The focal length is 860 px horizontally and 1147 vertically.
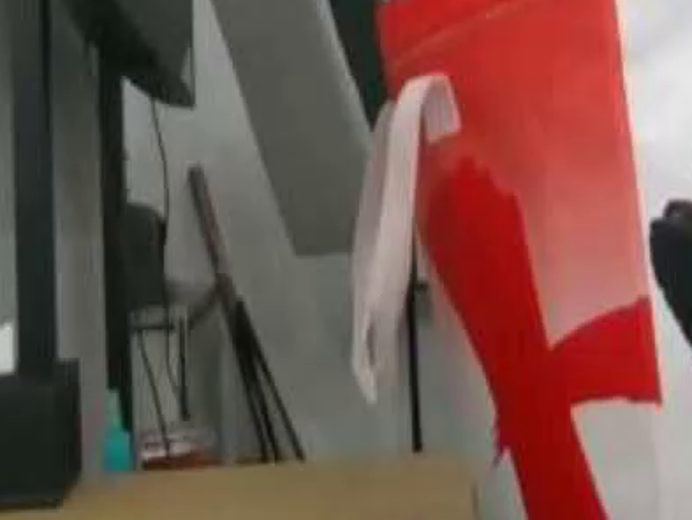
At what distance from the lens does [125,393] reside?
5.181ft

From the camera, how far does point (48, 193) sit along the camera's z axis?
1053 millimetres

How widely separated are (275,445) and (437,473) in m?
2.031

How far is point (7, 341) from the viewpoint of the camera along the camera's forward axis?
110.9 centimetres

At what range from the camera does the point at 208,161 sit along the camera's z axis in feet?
9.631

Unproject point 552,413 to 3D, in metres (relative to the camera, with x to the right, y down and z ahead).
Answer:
(0.081, 0.046, 0.364)

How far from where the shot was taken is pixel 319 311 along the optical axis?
2.918m

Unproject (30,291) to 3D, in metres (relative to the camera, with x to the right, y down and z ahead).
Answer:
(-0.392, 0.031, 1.029)

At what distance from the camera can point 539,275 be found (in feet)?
1.196

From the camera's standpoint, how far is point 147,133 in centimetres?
289.7

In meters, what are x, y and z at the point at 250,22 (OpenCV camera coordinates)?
(-0.229, -0.423, 1.999)

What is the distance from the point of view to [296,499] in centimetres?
74.3

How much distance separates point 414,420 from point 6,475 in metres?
2.145

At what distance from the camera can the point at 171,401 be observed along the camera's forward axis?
1980 millimetres

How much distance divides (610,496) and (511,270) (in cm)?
7.5

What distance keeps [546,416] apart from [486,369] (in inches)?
1.30

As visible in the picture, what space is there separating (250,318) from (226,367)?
0.169 meters
